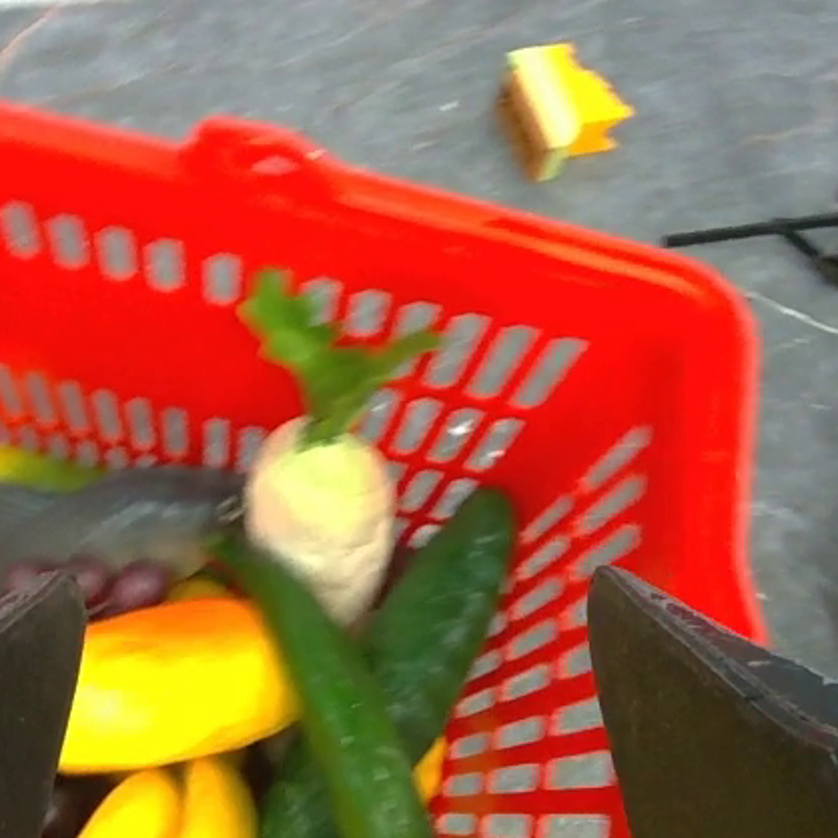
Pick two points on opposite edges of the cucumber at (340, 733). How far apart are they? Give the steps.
True size ≈ 2.8 cm
Edges: (308, 747), (386, 715)
Size in the image = √((386 - 308)² + (747 - 715)²) = 84 px
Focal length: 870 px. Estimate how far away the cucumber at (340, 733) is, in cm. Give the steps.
Distance = focal length × true size / size in the image = 870 × 2.8 / 84 = 29.0 cm
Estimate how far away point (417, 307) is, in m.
0.267
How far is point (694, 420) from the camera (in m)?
0.227
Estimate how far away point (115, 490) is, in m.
0.344
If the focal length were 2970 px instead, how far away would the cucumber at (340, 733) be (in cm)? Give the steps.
Distance = focal length × true size / size in the image = 2970 × 2.8 / 84 = 99.0 cm
